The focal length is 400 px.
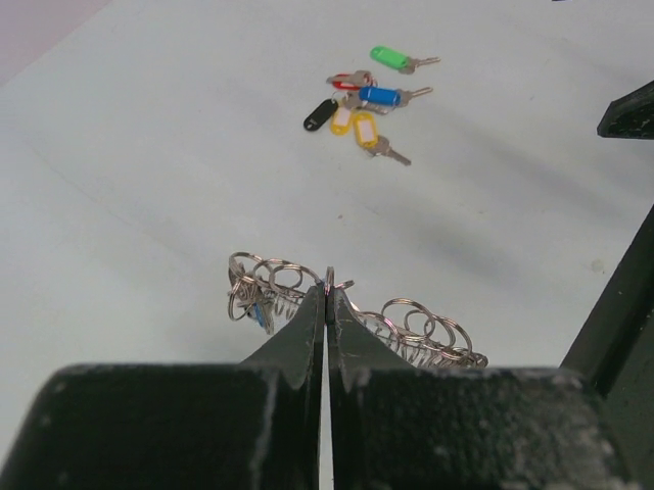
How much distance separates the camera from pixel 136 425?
32 mm

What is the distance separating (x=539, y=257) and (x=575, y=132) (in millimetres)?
162

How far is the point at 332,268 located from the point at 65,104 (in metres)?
0.383

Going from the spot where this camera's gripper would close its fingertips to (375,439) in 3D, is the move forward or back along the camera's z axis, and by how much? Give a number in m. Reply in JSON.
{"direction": "back", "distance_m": 0.116}

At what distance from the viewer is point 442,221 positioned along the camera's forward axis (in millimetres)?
407

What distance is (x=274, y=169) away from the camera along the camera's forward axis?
43.5 centimetres

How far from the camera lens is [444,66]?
47.8 cm

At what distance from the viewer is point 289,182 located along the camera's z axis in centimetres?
42.9

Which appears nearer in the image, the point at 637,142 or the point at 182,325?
the point at 182,325

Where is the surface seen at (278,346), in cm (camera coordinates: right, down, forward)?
(-1.2, 2.2, 9.1)

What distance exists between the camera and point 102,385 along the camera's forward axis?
34 millimetres

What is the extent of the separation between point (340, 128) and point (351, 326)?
378mm

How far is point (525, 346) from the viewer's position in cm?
36.2

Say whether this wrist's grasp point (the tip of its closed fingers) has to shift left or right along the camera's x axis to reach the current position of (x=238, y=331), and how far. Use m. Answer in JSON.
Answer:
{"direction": "left", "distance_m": 0.084}

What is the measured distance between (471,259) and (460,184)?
84 mm

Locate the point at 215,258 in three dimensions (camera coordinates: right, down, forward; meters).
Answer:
(-0.116, 0.011, 0.400)

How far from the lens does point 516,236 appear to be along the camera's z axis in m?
0.400

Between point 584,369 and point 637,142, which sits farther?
point 637,142

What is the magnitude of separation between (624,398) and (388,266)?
23.4 cm

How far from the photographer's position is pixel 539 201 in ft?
1.354

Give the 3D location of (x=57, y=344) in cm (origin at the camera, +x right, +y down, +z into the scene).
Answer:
(-25.9, 9.2, 37.5)

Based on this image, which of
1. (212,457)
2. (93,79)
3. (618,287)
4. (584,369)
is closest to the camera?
(212,457)

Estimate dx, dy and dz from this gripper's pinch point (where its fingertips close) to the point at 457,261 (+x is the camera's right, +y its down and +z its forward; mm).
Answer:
(127, -4, 243)

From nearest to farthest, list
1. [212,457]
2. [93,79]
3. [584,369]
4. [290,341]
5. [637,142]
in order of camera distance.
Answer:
1. [212,457]
2. [290,341]
3. [584,369]
4. [637,142]
5. [93,79]

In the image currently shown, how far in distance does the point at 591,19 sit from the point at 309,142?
0.394 meters

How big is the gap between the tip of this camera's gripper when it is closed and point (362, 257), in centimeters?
24.9

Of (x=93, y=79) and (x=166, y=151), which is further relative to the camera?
(x=93, y=79)
